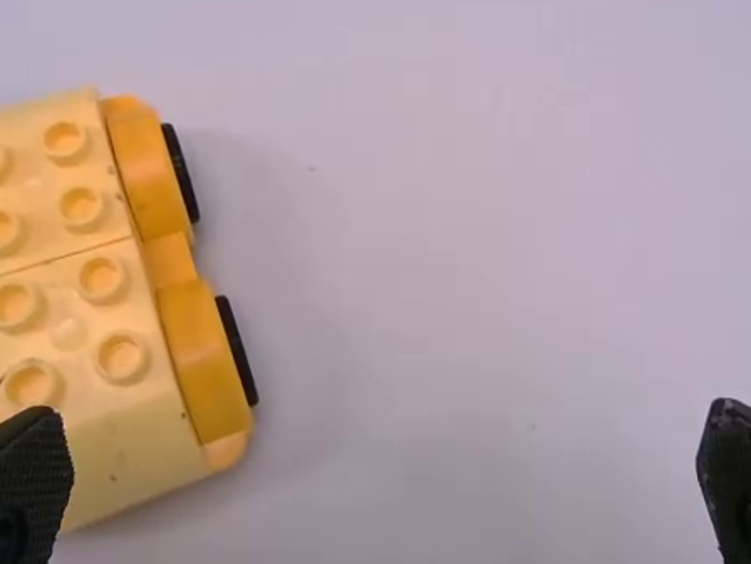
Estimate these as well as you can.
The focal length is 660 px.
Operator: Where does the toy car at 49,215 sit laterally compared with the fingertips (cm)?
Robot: left: 6.8 centimeters
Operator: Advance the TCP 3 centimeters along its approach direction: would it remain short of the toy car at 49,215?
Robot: yes
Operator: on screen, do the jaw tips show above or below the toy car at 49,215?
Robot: below
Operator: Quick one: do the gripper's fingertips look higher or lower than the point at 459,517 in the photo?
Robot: higher
